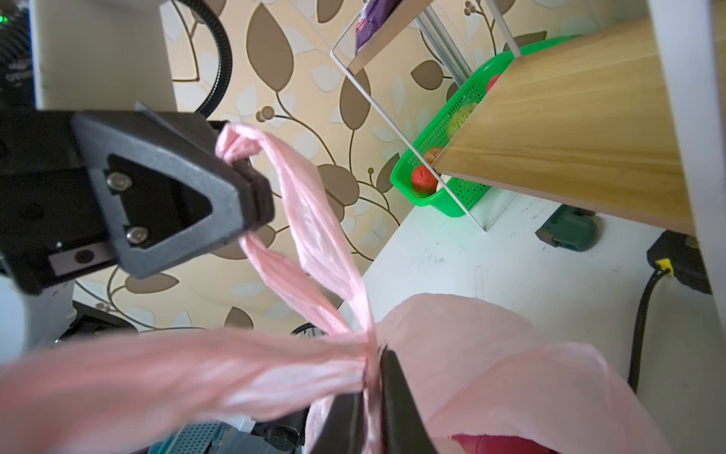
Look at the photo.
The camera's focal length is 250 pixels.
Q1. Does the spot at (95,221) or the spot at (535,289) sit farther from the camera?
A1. spot at (535,289)

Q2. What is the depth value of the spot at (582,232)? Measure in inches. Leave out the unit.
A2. 12.3

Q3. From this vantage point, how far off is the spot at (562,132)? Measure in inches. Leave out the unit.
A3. 9.3

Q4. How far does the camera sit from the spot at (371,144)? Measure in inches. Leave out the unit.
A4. 27.0

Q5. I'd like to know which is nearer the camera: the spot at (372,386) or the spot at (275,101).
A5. spot at (372,386)

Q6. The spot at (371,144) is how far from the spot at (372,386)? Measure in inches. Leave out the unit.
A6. 25.8

